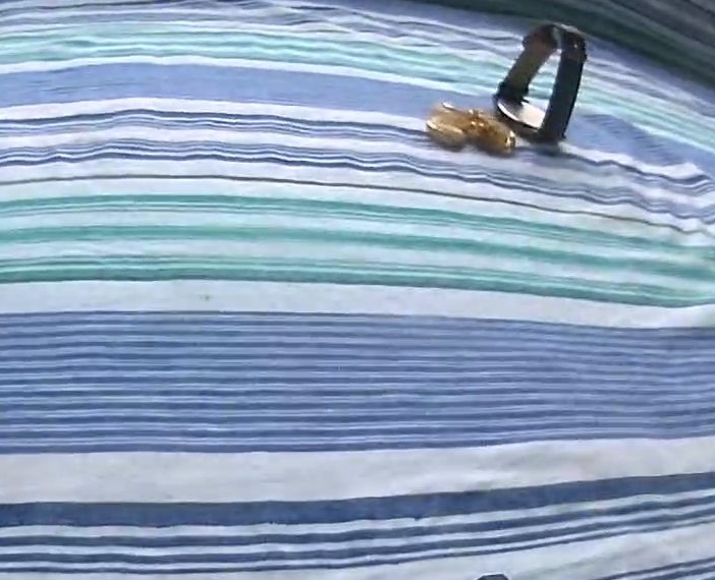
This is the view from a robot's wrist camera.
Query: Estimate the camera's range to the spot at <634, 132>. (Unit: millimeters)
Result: 405
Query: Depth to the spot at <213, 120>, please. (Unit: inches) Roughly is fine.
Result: 11
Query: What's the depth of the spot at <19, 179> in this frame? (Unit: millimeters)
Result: 222
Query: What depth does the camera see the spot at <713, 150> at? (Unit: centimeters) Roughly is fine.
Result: 46
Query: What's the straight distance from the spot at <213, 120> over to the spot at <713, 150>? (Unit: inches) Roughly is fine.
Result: 16
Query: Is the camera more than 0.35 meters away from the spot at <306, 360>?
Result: no
